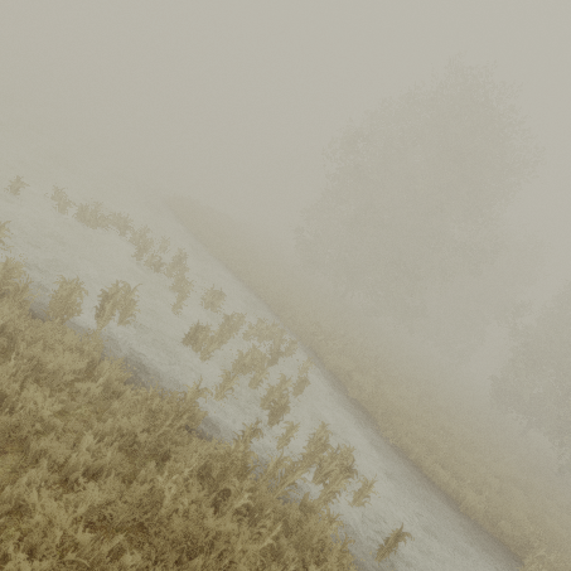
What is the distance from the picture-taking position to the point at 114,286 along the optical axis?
8.72 metres

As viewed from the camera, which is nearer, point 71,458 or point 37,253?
point 71,458

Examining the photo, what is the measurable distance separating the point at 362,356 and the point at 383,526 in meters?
10.3

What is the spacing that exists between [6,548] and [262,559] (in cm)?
261

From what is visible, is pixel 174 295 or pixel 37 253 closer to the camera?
pixel 37 253

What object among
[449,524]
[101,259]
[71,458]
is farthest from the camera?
[101,259]

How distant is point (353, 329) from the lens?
22.5 meters

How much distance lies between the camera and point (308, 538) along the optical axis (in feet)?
17.2

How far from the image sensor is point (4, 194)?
12080 millimetres

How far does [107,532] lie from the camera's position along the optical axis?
13.7ft

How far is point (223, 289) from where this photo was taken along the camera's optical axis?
16.7 metres

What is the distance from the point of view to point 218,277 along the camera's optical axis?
703 inches

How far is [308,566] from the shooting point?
4.83 meters

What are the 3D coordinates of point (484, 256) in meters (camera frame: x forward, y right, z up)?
(27.23, 13.77, 1.93)

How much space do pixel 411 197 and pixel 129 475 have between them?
29376 millimetres

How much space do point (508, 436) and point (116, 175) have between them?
98.5 ft

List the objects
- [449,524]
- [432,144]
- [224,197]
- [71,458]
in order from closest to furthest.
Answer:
[71,458], [449,524], [432,144], [224,197]

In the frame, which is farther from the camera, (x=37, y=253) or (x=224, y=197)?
(x=224, y=197)

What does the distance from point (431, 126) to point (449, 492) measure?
863 inches

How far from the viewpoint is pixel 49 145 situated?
72.8ft

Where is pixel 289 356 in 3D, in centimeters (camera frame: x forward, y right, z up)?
(1323, 15, -237)
